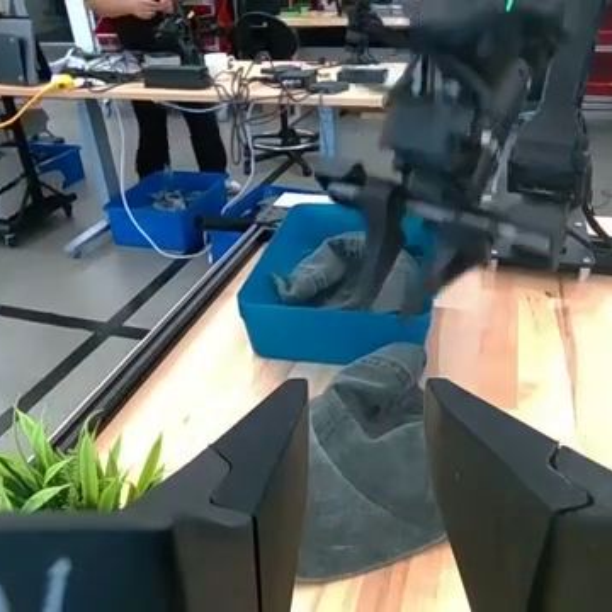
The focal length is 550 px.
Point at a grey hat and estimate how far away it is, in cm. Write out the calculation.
Pixel: (373, 521)
Edges: (351, 364), (373, 569)
Apparent span = √((373 - 351)² + (569 - 364)²) = 206 px
Real span ≈ 15.0 cm
Distance = focal length · real span / apparent span = 550 · 15.0 / 206 = 40.0 cm
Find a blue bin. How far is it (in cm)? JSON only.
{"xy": [293, 332], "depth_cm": 51.9}
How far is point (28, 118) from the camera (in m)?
2.73
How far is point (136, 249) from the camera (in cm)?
270.7
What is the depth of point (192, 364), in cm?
54.8
